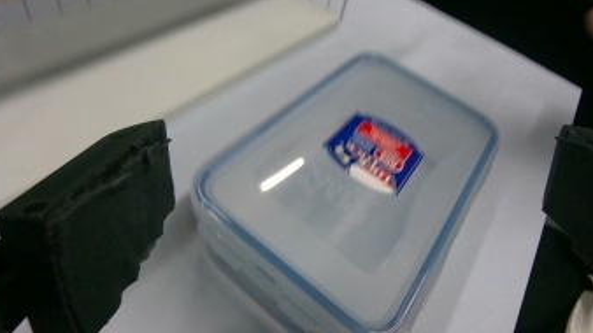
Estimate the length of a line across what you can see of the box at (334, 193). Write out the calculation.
Physical size ~ 12.8 cm
Edge pixels: (239, 139), (446, 258)
Apparent size = sqrt((446 - 239)**2 + (258 - 139)**2) = 239 px
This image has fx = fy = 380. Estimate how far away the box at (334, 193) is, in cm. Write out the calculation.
Depth = focal length * physical size / apparent size = 380 * 12.8 / 239 = 20.4 cm
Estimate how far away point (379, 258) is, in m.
0.186
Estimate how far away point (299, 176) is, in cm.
20.8
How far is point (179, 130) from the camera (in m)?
0.293
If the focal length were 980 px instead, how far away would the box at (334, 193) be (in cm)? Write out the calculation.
Depth = focal length * physical size / apparent size = 980 * 12.8 / 239 = 52.5 cm
